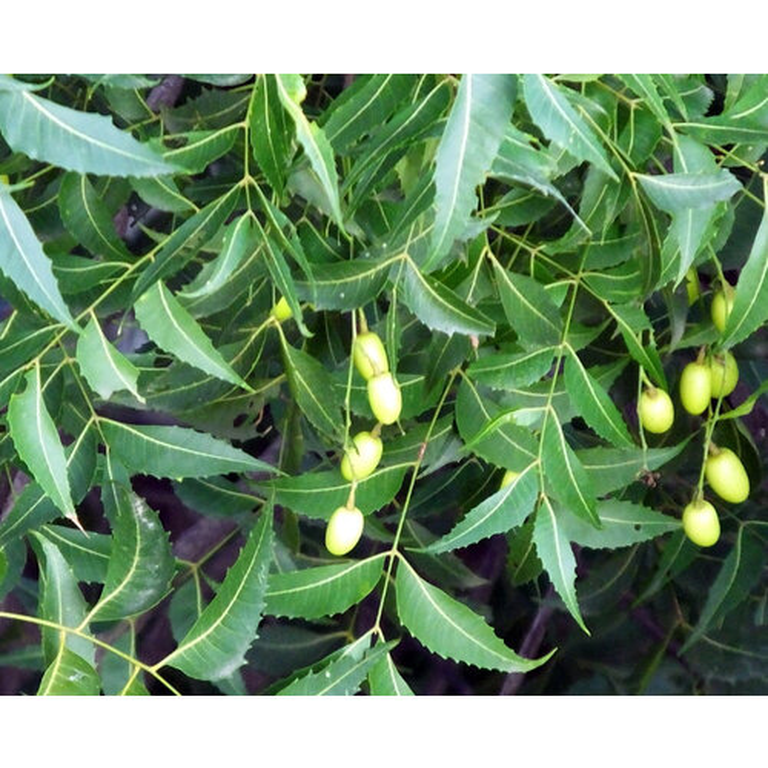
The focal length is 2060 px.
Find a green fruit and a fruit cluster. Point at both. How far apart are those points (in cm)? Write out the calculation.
Green fruit: pixel (727, 475), depth ~ 63.2 cm
Fruit cluster: pixel (696, 403), depth ~ 62.7 cm
Offset across the image ~ 2.4 cm
Depth offset = 63.2 - 62.7 = 0.5 cm
Distance = sqrt(offset across the image**2 + depth offset**2) = sqrt(2.4**2 + 0.5**2) = 2.5 cm
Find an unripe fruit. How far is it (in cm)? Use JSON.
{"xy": [344, 530], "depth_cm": 59.2}
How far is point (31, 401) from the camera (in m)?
0.541
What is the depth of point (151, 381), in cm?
59.4
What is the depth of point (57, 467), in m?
0.528
